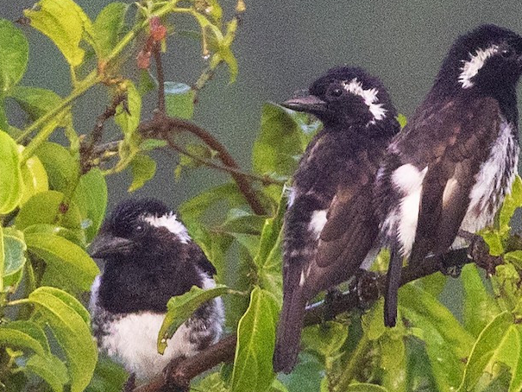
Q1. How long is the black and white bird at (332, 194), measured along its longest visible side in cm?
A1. Roughly 16.9 cm.

